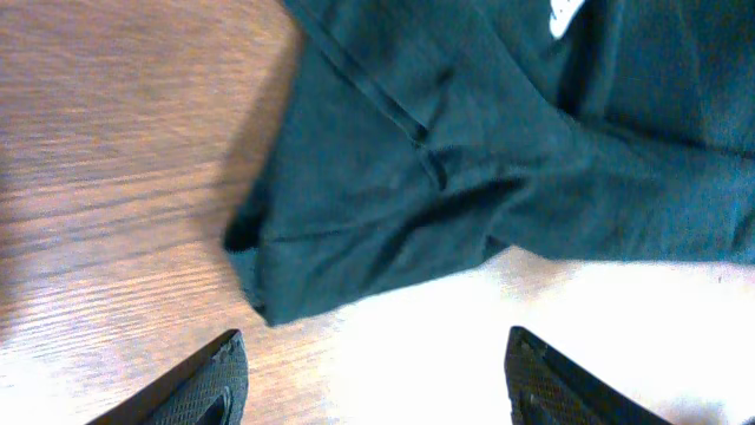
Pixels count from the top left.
Checking alignment with the cloth at (484, 136): does the arm go left or right? right
How far does the hand have to reach forward to get level with the cloth at (484, 136) (m)? A rough figure will do. Number only. 0.12
The cloth at (484, 136): does the gripper go up or down in its camera picture to point straight at it? up
